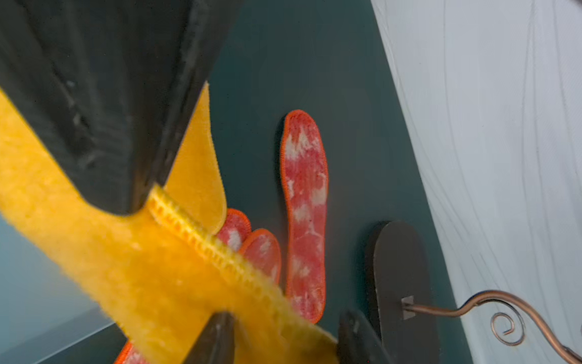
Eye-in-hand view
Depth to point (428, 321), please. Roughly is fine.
54 centimetres

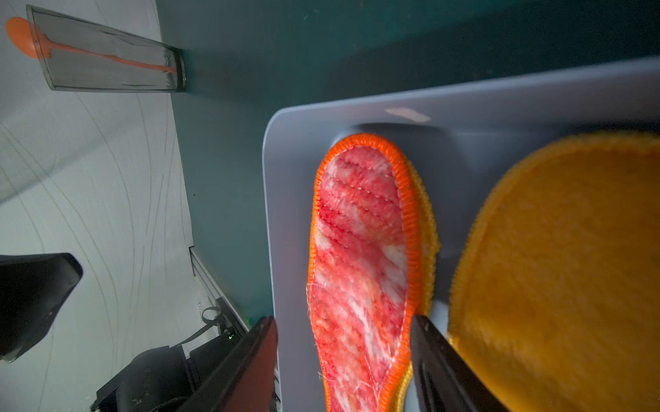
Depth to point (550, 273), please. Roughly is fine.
7 centimetres

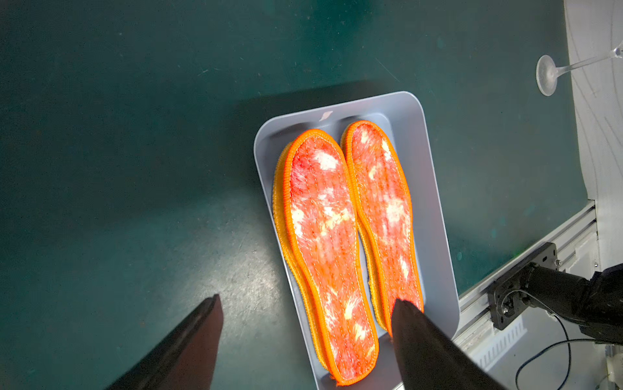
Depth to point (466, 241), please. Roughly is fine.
32 centimetres

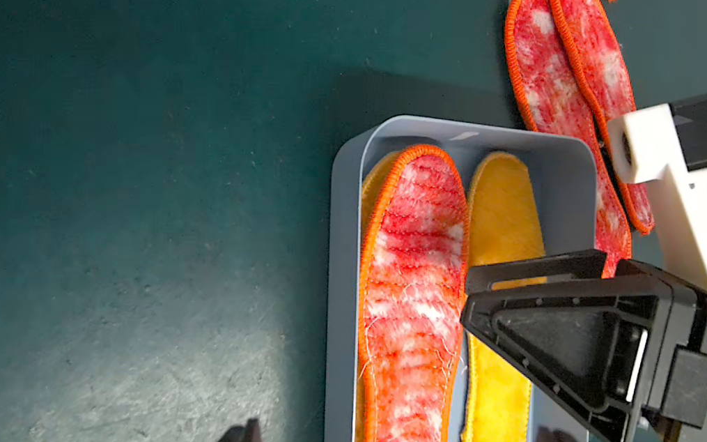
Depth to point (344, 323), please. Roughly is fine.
23 centimetres

